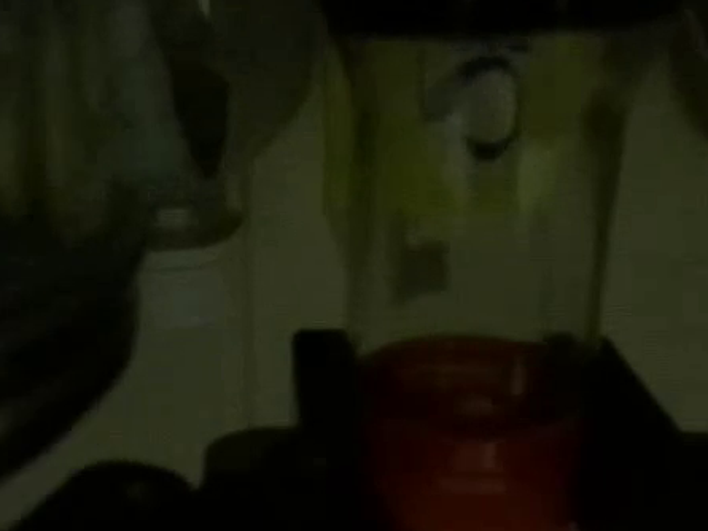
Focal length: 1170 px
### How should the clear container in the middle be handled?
Gently, without squeezing too hard

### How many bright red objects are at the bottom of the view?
Just one

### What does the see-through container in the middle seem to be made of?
It seems to be made of clear glass or plastic.

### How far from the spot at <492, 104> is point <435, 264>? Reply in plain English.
It comes to 2.1cm.

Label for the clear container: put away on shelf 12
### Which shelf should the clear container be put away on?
Shelf 12

